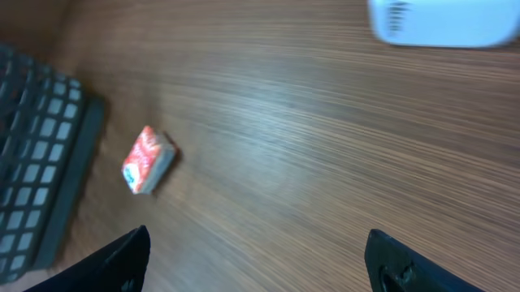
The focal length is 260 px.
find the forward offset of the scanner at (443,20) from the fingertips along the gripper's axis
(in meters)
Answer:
0.129 m.
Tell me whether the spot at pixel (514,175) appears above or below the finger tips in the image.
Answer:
In the image, the spot at pixel (514,175) is above the finger tips.
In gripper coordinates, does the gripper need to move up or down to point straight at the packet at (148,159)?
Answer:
It's down in the gripper's frame.
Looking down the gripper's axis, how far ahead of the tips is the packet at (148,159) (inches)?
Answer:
8.4 in in the pointing direction.
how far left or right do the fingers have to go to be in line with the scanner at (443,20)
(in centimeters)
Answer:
Around 12.8 cm to the right.
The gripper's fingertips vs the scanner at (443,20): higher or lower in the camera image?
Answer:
In the camera image, the gripper's fingertips appear lower than the scanner at (443,20).
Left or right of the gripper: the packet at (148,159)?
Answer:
That's left.
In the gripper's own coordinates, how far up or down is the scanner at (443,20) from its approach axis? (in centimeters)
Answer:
It's 7.5 cm up in the gripper's frame.
